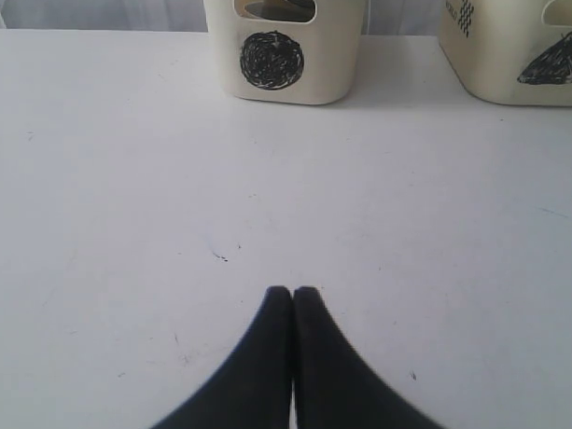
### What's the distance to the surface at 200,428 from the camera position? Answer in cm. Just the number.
6.2

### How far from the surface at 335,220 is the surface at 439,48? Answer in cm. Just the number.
40.0

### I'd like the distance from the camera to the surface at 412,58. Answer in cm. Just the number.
60.8

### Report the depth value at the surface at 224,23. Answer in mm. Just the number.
438

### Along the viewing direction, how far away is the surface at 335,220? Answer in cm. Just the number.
36.3

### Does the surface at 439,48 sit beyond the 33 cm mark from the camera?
Yep.

